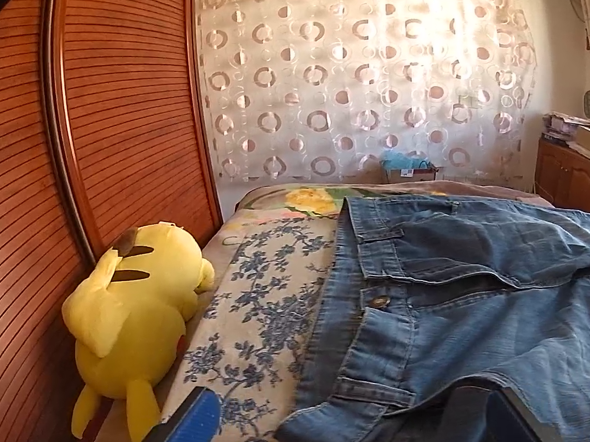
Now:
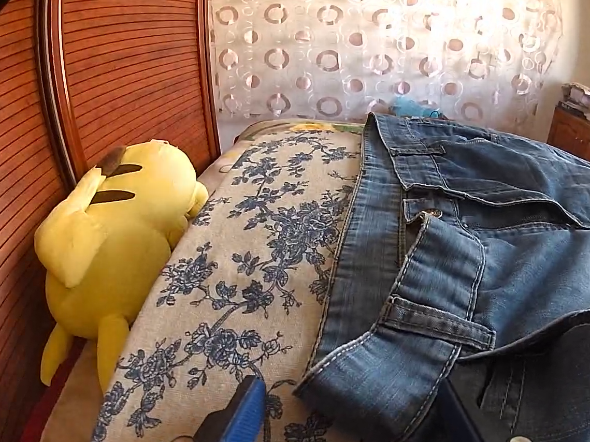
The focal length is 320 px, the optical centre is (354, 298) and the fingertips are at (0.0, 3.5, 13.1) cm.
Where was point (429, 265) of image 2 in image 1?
[367, 352]
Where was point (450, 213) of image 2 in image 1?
[398, 297]
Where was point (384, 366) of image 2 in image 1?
[331, 421]
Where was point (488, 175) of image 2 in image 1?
[438, 252]
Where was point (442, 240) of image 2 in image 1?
[377, 333]
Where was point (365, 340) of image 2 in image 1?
[322, 406]
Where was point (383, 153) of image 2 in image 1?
[352, 240]
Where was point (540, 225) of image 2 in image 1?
[476, 296]
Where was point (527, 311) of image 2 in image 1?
[445, 375]
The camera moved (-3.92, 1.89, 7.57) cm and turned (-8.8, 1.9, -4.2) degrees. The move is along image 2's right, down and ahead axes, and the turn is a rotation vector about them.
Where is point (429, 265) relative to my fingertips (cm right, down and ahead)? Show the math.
Match in image 1: (367, 352)
Lens distortion: small
Without the rotation = (367, 352) rotated by (8.8, -1.9, 4.2) degrees = (354, 303)
Disparity in x = 354 − 429 = -75 px
Pixels from centre = 354 − 354 = 0 px
Depth = (focal length × move right − pixels from centre × move ahead) ÷ disparity = (320 × (-3.92) − 0 × 7.57) ÷ (-75) = (-1254.4 − 0) ÷ (-75) = -1254.4 ÷ (-75) = 16.7 cm
Right of the camera = (x − centre x) × depth ÷ focal length = (429 − 354) × 16.7 ÷ 320 = 3.9 cm
Down from the camera = (y − centre y) × depth ÷ focal length = (265 − 298) × 16.7 ÷ 320 = -1.7 cm
Offset = (right, down, depth) − fingertips = (3.9, -1.7, 16.7) − (0.0, 3.5, 13.1) = (3.9, -5.2, 3.6) cm
Between the fingers? no
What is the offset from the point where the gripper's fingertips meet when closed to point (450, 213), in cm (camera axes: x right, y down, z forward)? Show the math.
Match in image 1: (398, 297)
Lens distortion: too large to triangulate
Depth by eye ≈ 23.0 cm
Right of the camera ≈ 7.3 cm
Down from the camera ≈ -6.5 cm
Offset = (right, down, depth) − fingertips = (7.3, -6.5, 23.0) − (0.0, 3.5, 13.1) = (7.3, -10.0, 9.9) cm
Between the fingers? no
